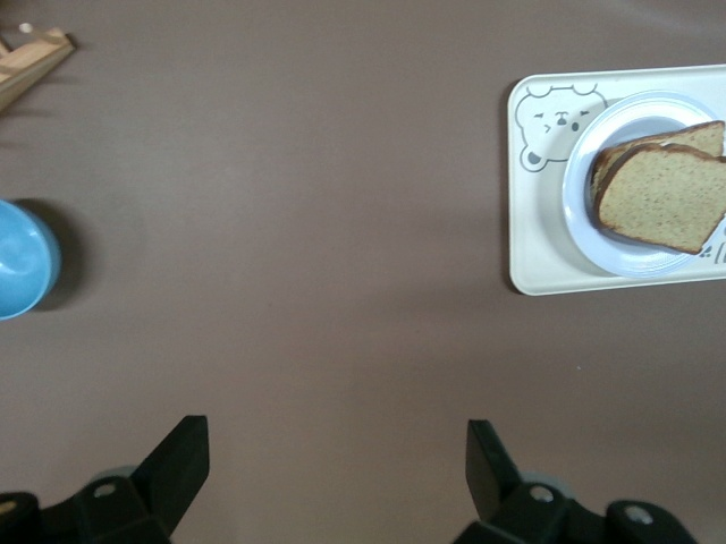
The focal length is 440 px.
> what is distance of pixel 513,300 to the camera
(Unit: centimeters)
57.1
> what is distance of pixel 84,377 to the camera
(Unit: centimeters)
55.0
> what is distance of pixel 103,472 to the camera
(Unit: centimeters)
57.3
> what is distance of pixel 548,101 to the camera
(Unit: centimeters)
53.0
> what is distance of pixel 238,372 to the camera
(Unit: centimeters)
56.2
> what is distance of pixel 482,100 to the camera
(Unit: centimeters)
52.6
